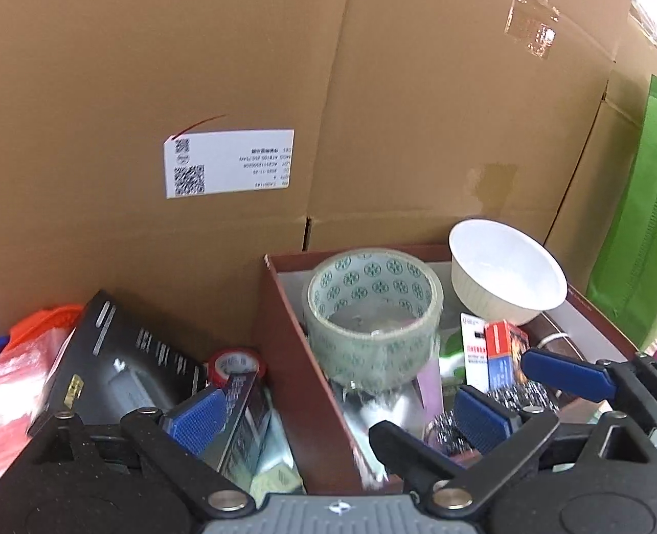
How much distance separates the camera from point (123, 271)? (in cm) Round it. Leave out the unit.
24

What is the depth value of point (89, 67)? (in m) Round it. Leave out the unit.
0.16

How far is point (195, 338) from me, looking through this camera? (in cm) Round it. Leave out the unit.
29

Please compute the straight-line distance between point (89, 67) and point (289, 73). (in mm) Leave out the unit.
118

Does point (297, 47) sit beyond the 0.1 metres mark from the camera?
Yes

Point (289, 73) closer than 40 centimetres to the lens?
Yes

